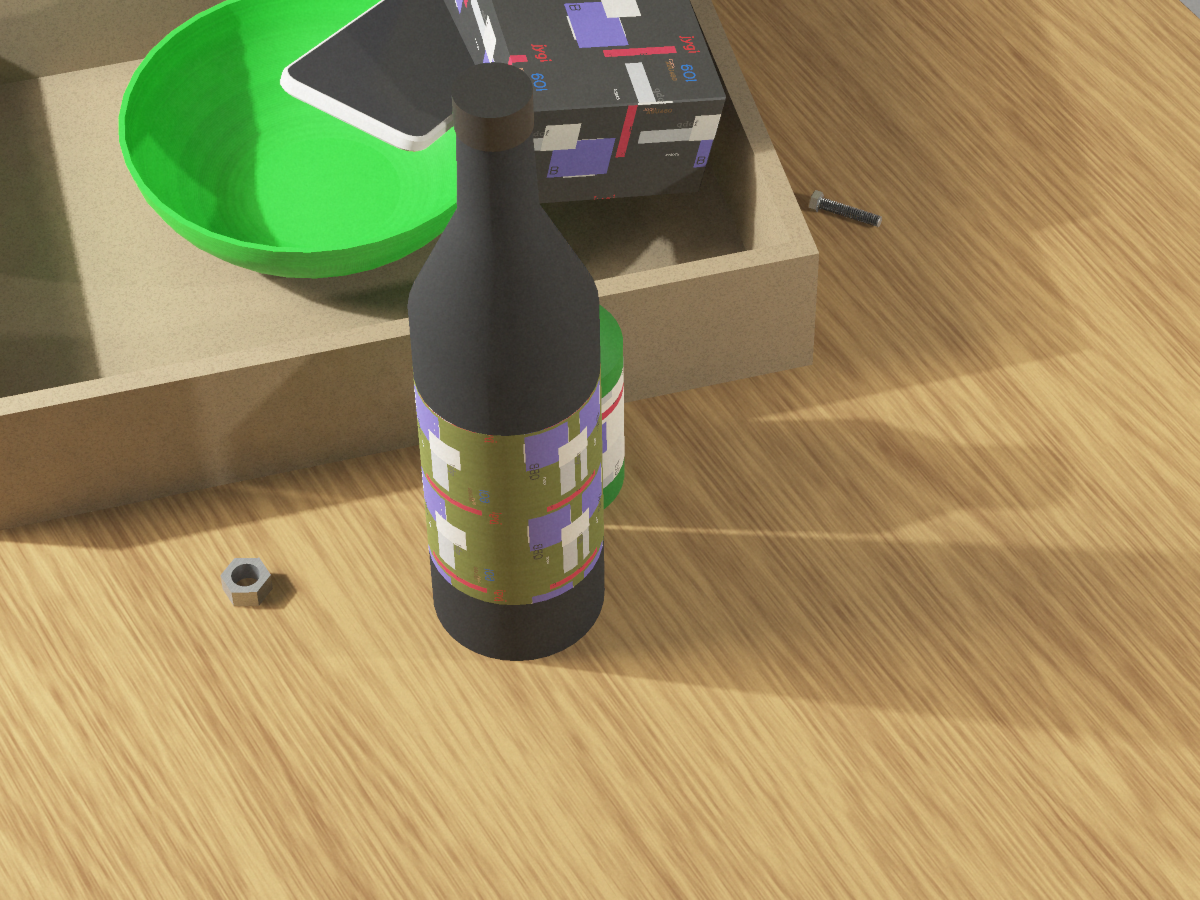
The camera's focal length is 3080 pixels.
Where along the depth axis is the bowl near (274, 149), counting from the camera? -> ~1.54m.
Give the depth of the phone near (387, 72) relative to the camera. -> ~1.43m.
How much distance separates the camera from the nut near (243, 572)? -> ~1.37m.
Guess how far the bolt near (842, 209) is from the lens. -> ~1.50m.
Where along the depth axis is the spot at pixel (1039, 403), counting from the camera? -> ~1.43m.
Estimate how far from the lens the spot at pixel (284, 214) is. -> ~1.51m.
